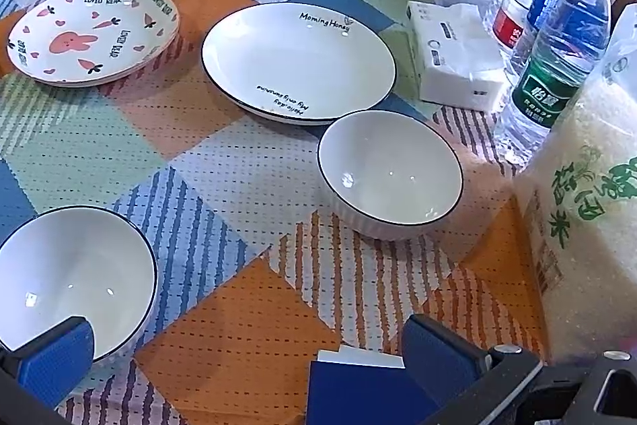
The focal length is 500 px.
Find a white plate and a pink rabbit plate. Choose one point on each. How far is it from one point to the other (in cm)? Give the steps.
White plate: at (298, 62), depth ~ 52.5 cm
Pink rabbit plate: at (93, 35), depth ~ 54.4 cm
Offset in the image plane ~ 23.9 cm
Depth offset = 54.4 - 52.5 = 1.9 cm
Straight-line distance = sqrt(offset in the image plane**2 + depth offset**2) = sqrt(23.9**2 + 1.9**2) = 24.0 cm
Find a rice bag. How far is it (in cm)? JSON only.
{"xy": [624, 207], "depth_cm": 27.1}
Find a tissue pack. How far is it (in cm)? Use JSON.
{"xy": [456, 62], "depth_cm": 47.6}
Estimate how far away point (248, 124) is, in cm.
47.7
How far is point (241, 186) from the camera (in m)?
0.43
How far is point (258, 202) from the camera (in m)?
0.42
